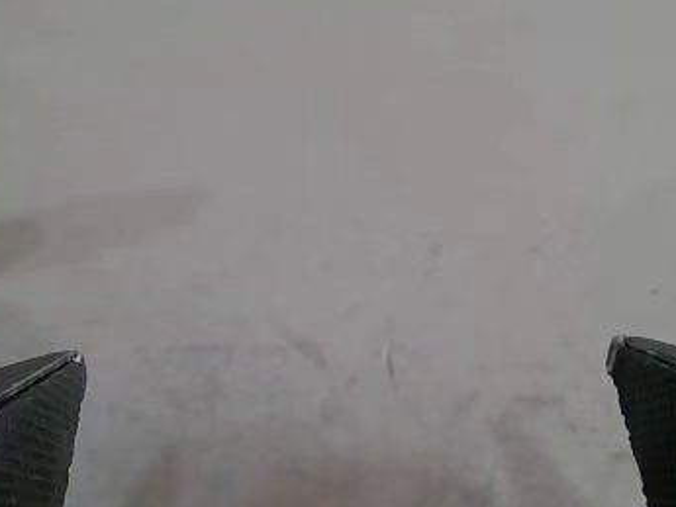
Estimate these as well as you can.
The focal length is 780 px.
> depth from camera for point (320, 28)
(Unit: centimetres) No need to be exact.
About 35 cm.
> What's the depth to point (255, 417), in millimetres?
It's roughly 175 mm from the lens.
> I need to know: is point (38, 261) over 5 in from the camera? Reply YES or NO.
YES.
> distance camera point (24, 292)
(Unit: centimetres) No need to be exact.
22 cm.
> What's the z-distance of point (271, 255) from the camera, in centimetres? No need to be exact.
Close to 22 cm.
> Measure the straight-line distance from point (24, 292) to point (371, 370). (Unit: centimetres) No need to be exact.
The distance is about 11 cm.
